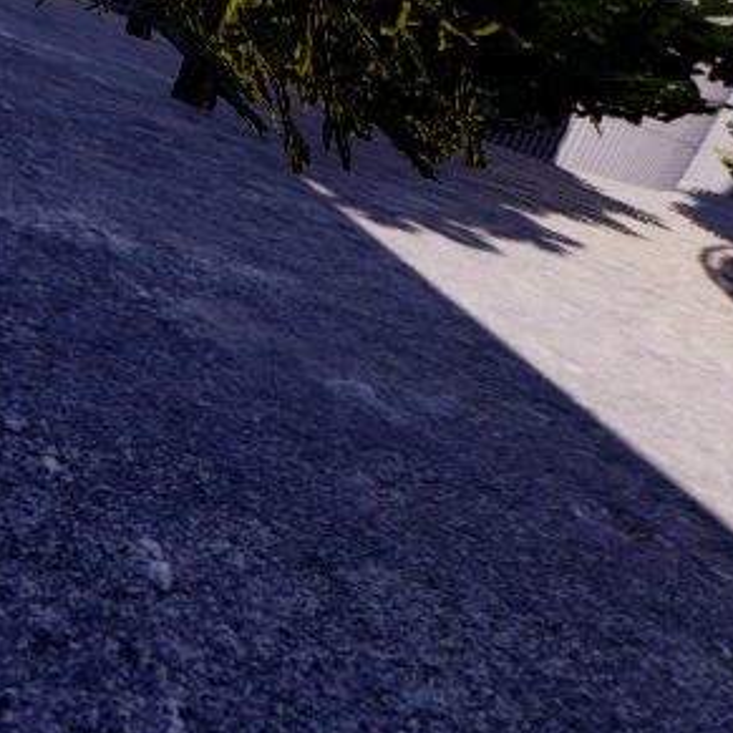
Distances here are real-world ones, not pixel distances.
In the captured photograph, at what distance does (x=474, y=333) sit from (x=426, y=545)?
190 centimetres

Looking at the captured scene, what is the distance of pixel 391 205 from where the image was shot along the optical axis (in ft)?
19.3

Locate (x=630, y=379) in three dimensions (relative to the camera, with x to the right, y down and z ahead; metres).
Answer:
(1.18, 0.06, 4.16)

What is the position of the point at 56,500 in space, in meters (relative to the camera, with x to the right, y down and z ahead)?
(-0.65, 0.28, 1.58)

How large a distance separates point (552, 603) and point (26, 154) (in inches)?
119

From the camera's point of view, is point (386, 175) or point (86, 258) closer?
point (86, 258)

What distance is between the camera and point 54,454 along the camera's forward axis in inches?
67.3

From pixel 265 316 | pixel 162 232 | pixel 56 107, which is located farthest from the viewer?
pixel 56 107

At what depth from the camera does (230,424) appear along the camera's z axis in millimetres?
2169

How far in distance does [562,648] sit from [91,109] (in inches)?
177

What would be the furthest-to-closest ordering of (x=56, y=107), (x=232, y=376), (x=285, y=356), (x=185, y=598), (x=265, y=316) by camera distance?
(x=56, y=107) → (x=265, y=316) → (x=285, y=356) → (x=232, y=376) → (x=185, y=598)

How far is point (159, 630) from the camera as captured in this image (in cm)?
141

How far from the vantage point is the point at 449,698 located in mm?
1607

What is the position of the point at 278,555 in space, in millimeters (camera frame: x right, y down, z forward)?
(-205, 410, 1757)

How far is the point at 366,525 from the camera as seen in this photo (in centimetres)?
202

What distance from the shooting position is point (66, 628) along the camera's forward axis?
1311 mm

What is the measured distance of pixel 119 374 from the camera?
2.15 m

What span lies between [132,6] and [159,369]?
2.17 m

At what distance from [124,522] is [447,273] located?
3.30m

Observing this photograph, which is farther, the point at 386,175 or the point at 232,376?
the point at 386,175

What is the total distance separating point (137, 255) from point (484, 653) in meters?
1.96

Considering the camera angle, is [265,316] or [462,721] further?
[265,316]

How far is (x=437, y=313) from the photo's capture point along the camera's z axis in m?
3.89
